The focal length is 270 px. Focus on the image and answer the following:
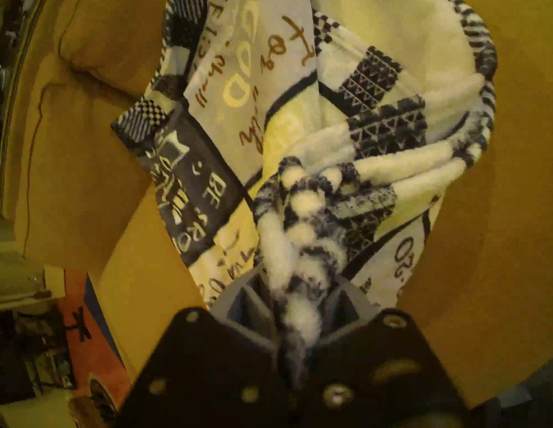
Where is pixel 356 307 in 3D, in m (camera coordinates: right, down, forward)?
(0.025, 0.030, 0.085)

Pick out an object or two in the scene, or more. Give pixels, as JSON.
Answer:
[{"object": "blanket", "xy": [325, 109]}]

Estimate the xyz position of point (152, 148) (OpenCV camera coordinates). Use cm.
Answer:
(-25.8, -13.3, 54.8)

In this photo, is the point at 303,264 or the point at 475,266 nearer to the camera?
the point at 303,264

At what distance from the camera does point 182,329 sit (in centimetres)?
7.7

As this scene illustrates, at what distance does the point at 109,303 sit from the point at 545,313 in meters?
0.919

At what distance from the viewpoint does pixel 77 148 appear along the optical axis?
52.4 centimetres

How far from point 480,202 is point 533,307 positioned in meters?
0.134

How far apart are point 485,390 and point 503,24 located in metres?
0.435

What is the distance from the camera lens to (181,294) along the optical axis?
0.539m

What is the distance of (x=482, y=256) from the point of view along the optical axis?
260 millimetres

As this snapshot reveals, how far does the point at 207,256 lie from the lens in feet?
1.524

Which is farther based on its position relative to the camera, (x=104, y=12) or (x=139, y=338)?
(x=139, y=338)

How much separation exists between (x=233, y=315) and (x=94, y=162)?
612mm

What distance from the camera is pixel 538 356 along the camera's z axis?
0.798 ft

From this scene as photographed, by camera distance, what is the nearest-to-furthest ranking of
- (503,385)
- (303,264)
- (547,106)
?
(303,264)
(547,106)
(503,385)

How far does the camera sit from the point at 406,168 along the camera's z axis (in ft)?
0.406

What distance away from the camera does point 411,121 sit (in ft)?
0.451
